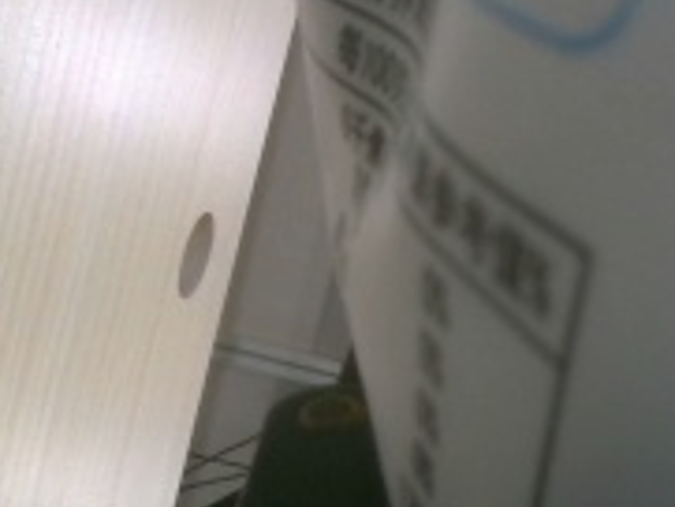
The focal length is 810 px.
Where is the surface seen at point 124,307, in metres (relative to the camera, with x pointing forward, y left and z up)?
(0.373, 0.088, -0.023)

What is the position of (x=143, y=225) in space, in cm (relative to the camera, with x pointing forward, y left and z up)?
(37.3, 8.1, 1.3)

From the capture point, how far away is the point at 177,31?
35.9 centimetres

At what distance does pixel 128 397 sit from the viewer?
0.40 m

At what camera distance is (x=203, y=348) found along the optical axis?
50.8 cm

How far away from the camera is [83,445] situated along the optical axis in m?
0.36

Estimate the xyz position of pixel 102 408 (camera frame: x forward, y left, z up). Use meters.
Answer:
(0.375, 0.097, -0.066)

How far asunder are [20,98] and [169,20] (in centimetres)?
10.6

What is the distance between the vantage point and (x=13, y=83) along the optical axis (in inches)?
9.90

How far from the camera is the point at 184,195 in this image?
0.41 metres

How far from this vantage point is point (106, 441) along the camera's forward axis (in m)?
0.39

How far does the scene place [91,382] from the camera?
35.6cm

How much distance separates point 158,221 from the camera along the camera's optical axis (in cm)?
38.9
